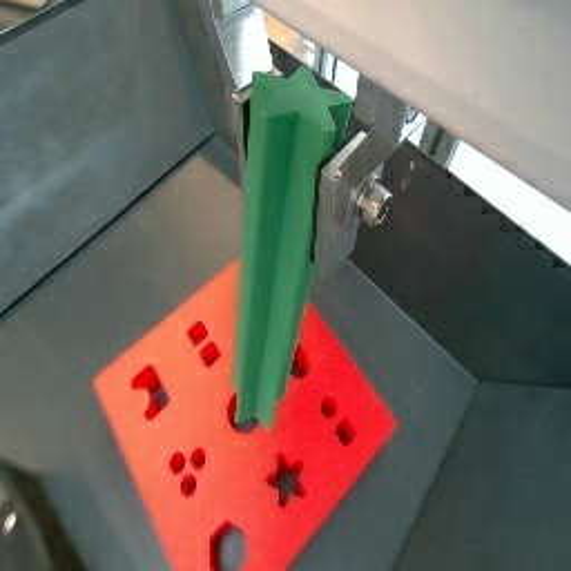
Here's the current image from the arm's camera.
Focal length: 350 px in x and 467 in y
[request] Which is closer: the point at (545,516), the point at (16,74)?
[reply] the point at (545,516)
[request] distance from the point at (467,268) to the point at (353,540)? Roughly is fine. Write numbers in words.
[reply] two hundred fifty-four millimetres
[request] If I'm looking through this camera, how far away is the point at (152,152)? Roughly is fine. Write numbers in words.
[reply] five hundred thirty-nine millimetres
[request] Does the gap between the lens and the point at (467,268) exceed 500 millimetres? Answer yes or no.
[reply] no
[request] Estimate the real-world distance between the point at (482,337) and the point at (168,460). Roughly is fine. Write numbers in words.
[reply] three hundred sixty-four millimetres
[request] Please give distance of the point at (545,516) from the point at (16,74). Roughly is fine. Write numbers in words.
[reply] six hundred eighty-nine millimetres
